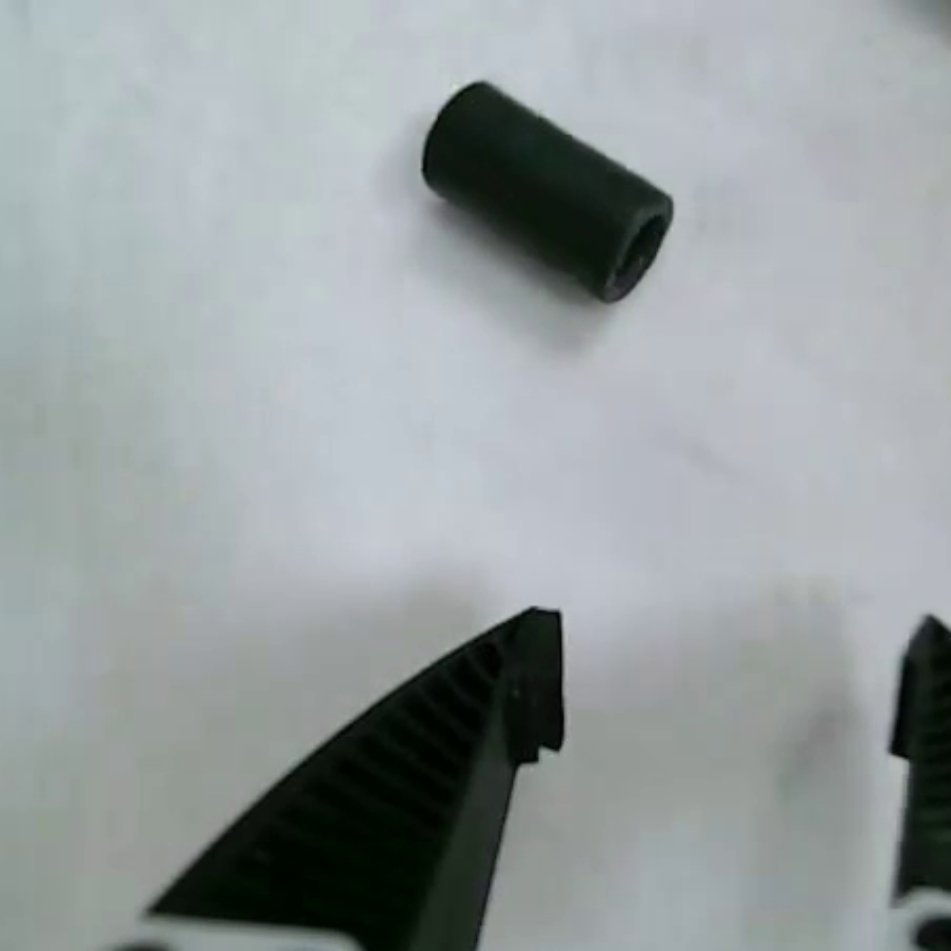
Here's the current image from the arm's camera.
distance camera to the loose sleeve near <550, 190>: 13.3 centimetres.
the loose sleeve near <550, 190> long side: 3.7 centimetres.
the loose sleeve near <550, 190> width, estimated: 1.5 centimetres.
